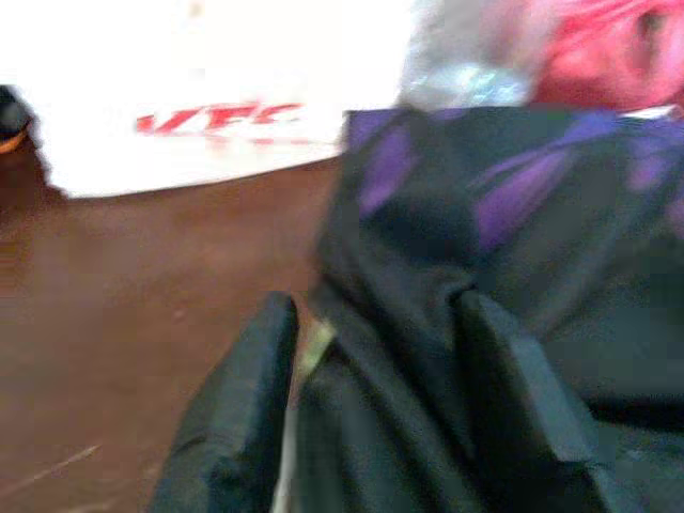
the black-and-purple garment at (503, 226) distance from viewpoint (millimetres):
115
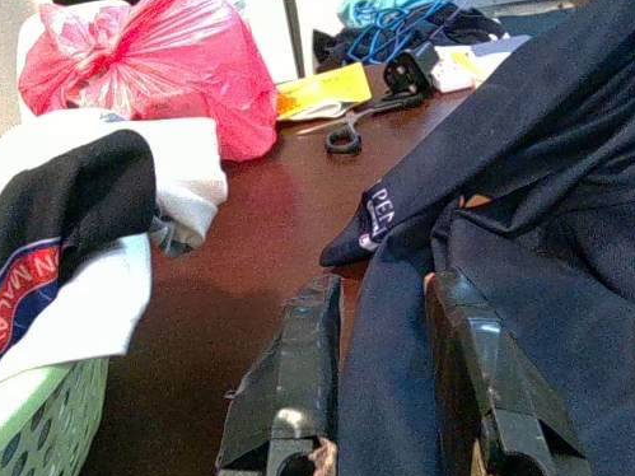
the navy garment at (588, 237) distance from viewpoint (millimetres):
228
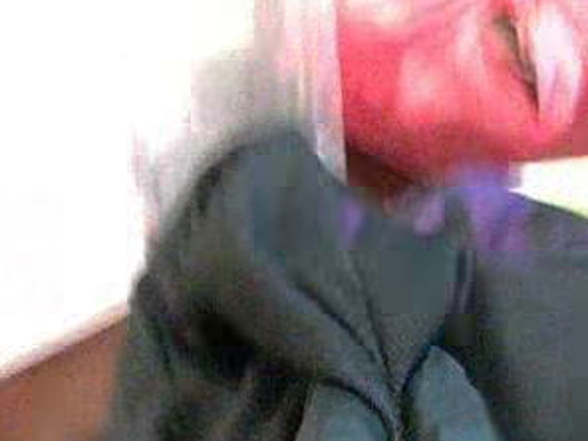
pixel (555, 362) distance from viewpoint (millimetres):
111
